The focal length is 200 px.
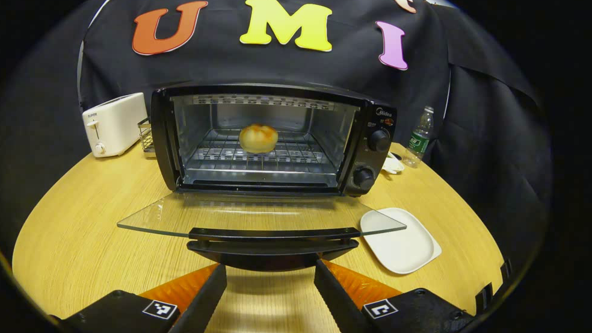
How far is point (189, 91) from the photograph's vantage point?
17.3 cm

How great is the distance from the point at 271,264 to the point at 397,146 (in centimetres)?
65.5

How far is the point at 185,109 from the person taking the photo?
0.222m

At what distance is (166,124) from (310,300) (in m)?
0.276

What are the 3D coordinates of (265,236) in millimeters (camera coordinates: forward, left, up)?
(117, 20, -52)

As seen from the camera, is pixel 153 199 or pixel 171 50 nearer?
pixel 153 199

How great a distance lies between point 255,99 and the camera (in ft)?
0.656

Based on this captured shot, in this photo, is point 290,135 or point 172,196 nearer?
point 172,196

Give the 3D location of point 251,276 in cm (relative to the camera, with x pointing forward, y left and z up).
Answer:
(16.6, 4.3, -12.9)

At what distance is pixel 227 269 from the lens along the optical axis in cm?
16.7

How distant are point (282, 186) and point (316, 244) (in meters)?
0.149

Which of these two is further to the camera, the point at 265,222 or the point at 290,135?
the point at 290,135

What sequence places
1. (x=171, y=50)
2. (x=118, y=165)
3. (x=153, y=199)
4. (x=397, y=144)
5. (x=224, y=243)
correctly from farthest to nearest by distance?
(x=397, y=144) > (x=171, y=50) > (x=118, y=165) > (x=153, y=199) > (x=224, y=243)

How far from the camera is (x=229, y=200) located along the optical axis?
269mm

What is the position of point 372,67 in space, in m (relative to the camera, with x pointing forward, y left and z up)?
(0.601, -0.299, 0.428)

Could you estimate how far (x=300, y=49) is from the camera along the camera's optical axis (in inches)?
21.09

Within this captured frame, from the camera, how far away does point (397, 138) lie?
0.774 m

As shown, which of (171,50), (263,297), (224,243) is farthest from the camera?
(171,50)

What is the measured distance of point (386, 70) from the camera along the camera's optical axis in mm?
608

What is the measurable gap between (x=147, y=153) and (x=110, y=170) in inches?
4.11

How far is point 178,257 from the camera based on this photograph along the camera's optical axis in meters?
0.165

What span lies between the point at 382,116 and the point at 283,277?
24.7 centimetres

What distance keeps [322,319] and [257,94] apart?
274 millimetres
